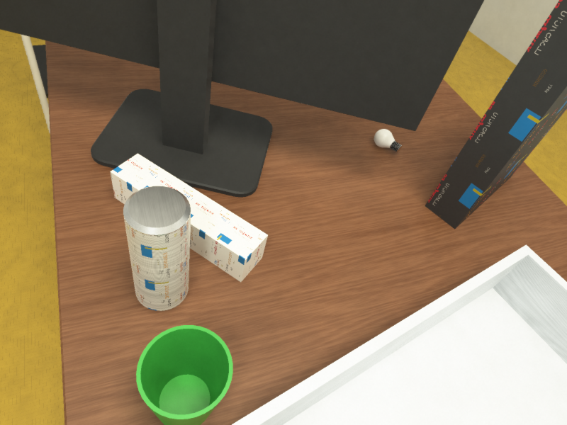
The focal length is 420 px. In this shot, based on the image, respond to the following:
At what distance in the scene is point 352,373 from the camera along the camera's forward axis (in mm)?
384

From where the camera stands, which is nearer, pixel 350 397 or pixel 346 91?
pixel 350 397

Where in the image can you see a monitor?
(255, 54)

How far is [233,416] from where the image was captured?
377 mm

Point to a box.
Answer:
(208,218)

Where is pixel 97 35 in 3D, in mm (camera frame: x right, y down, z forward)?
(-217, -207, 496)

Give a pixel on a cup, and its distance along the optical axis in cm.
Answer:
(184,374), 38.9 cm

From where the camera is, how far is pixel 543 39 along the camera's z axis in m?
0.41

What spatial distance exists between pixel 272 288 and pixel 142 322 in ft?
0.46

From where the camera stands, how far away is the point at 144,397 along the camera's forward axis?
30.3cm

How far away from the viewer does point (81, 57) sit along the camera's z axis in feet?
2.24

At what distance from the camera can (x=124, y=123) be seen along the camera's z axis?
0.58 meters

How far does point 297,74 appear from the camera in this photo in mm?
495

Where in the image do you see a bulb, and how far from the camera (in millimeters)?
[386, 140], 652 millimeters

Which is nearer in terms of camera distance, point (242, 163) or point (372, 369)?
point (372, 369)

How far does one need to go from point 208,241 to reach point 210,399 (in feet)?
0.51

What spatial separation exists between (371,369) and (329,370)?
102 mm

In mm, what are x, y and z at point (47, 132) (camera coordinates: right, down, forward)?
(-941, -319, 1697)

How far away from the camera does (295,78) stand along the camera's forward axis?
0.50 m

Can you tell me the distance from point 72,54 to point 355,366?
0.64 meters

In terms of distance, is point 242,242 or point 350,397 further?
point 242,242
